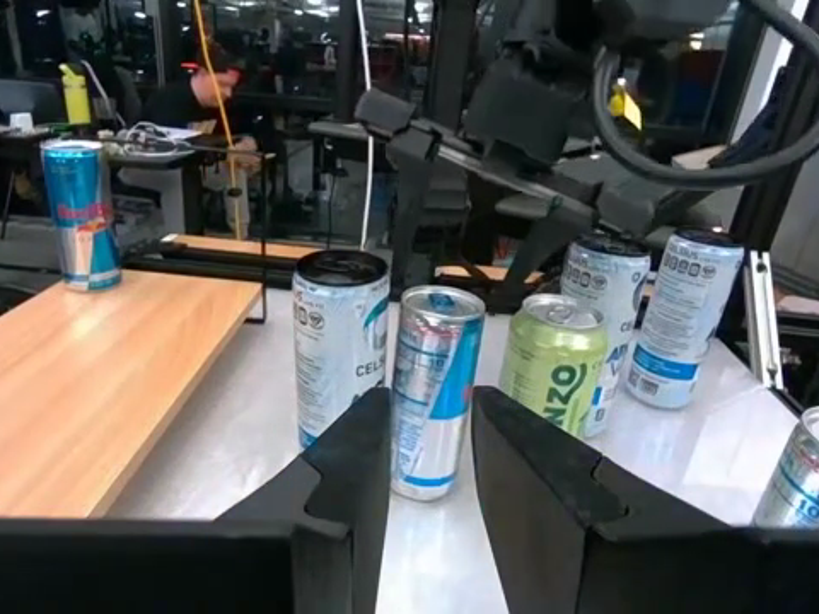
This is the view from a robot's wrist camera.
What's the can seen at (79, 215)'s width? 0.051 meters
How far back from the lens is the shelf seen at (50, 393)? 0.368 meters
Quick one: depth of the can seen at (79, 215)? 0.501 meters
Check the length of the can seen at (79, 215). 0.138 meters
